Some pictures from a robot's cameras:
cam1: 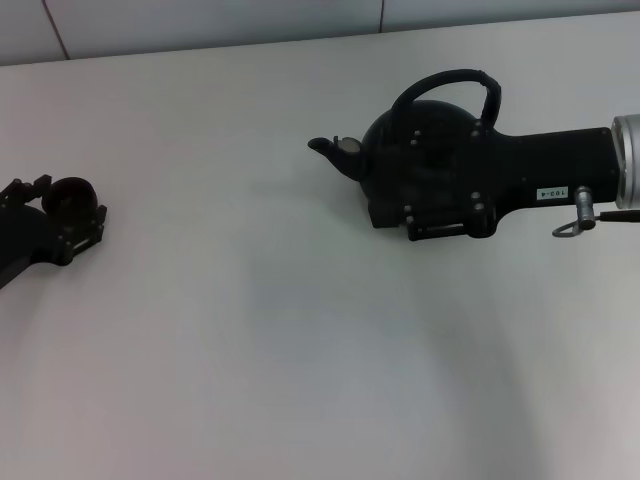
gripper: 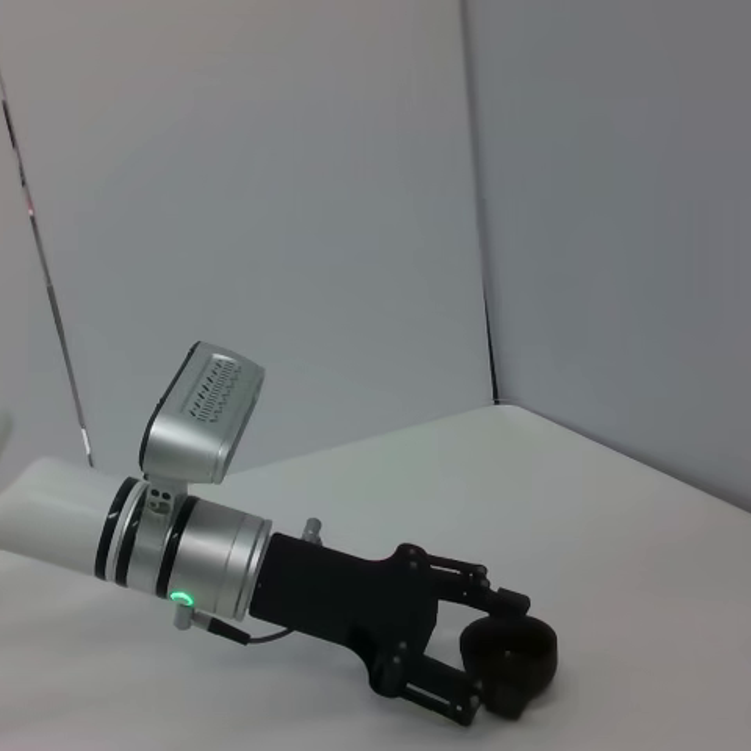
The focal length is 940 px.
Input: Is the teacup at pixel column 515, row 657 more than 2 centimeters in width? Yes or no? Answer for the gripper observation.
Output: yes
